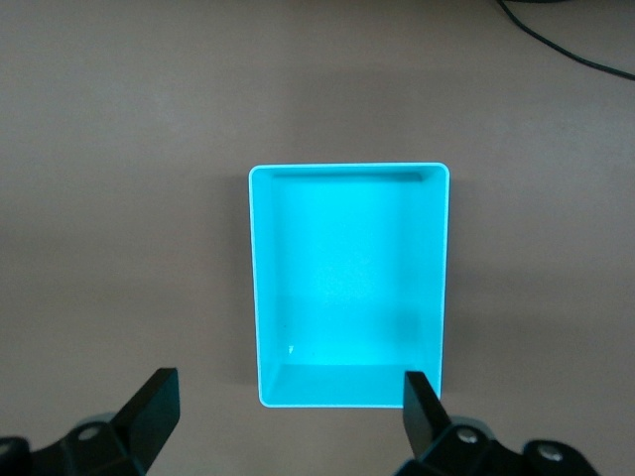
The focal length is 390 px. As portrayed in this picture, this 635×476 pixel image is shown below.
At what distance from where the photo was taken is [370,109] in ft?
1.77

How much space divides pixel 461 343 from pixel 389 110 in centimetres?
36.5

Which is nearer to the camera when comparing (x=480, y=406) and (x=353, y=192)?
(x=353, y=192)

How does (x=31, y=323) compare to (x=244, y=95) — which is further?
(x=31, y=323)

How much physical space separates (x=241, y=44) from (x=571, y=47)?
453 mm

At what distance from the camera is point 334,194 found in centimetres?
56.0

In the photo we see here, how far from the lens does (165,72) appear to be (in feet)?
1.79

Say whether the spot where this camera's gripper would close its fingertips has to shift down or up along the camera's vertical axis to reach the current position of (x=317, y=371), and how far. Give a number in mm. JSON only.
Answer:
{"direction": "down", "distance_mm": 141}

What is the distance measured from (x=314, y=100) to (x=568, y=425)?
63.6 centimetres

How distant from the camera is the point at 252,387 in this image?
0.62 meters

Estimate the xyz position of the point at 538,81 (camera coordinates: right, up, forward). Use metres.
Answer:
(0.301, 0.218, 0.525)

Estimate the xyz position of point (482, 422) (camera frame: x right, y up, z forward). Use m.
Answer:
(0.258, -0.291, 0.605)

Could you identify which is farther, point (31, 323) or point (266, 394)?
point (31, 323)

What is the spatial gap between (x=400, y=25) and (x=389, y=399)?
0.51 metres

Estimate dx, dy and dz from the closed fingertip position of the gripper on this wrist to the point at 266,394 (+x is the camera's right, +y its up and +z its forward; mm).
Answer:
(-61, -148, 350)

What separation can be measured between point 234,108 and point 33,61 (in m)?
0.30

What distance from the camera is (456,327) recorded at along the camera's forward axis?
584mm

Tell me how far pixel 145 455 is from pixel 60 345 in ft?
2.07

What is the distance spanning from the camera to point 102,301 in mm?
605

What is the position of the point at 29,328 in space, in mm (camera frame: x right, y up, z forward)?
(-473, -145, 619)

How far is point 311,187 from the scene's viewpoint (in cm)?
56.0

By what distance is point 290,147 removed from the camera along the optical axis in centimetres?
55.4

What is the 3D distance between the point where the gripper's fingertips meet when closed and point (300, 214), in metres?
0.41

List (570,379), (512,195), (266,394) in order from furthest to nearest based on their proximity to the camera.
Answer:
(570,379)
(512,195)
(266,394)

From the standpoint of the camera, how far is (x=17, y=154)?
575 mm

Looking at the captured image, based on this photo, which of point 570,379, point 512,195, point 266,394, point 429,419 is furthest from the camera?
point 570,379

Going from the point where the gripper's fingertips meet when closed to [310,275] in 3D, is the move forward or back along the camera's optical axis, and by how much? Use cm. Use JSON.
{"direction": "forward", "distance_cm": 41.6}
